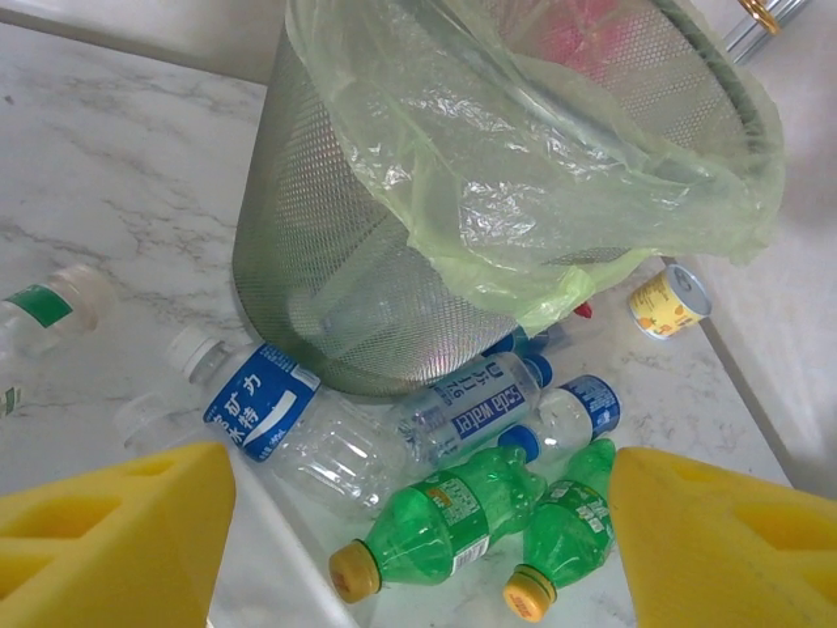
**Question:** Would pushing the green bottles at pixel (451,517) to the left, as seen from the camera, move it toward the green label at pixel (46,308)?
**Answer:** Yes

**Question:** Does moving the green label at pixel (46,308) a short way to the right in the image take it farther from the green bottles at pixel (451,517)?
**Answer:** No

